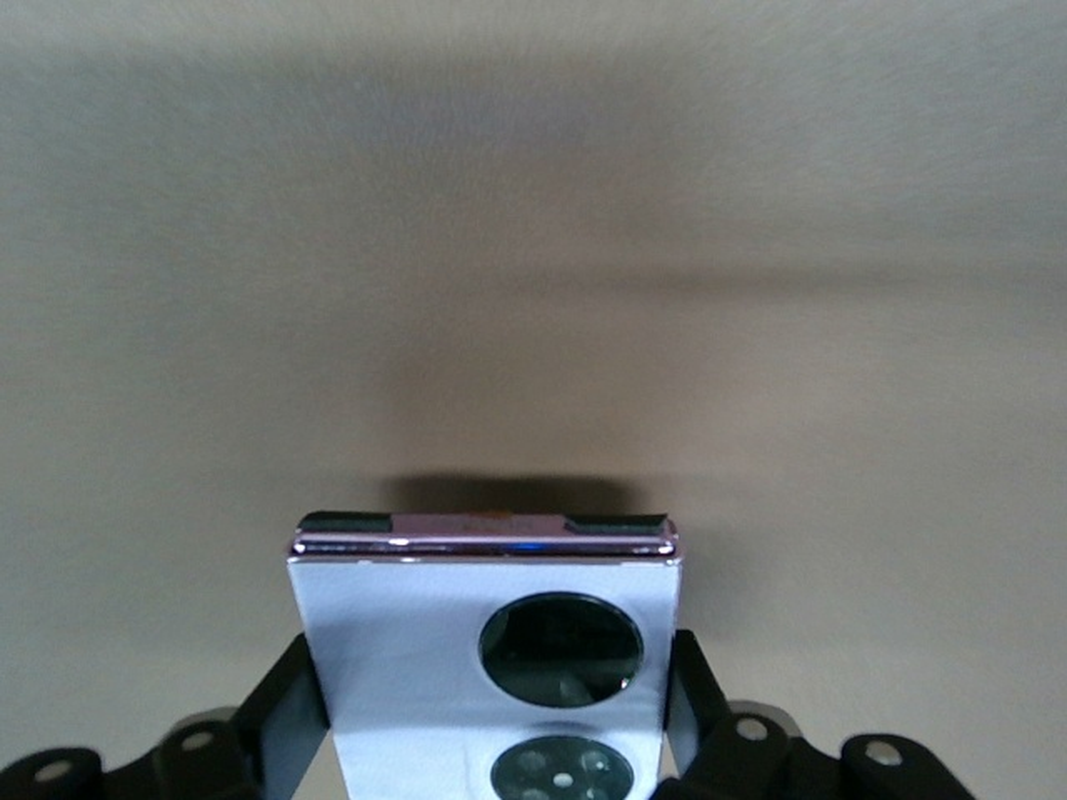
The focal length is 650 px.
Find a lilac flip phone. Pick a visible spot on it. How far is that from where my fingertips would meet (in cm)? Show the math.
Where the fingertips would meet: pixel (498, 651), depth ≈ 16.4 cm
Lilac flip phone: pixel (487, 659), depth ≈ 12.8 cm
Forward = object depth − fingertip depth = 12.8 − 16.4 = -3.6 cm
Right of the fingertips ≈ 0.0 cm
Down from the fingertips ≈ -1.2 cm
Total distance = √(forward² + right² + down²) = √((-3.6)² + 0.0² + (-1.2)²) = 3.8 cm
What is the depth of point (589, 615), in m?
0.122
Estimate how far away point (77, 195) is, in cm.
11.8
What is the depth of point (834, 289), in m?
0.118
